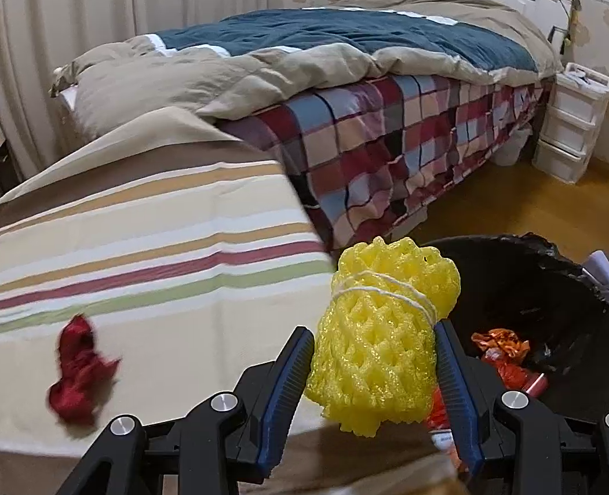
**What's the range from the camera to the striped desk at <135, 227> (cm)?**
About 25.8 centimetres.

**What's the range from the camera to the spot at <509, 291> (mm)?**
About 333 millimetres.

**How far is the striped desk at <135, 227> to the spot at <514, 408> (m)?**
About 0.269 metres.

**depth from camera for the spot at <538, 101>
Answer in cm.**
About 129.7 centimetres.

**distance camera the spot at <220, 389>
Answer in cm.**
About 15.5 centimetres.

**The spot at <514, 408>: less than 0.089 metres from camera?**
Yes.

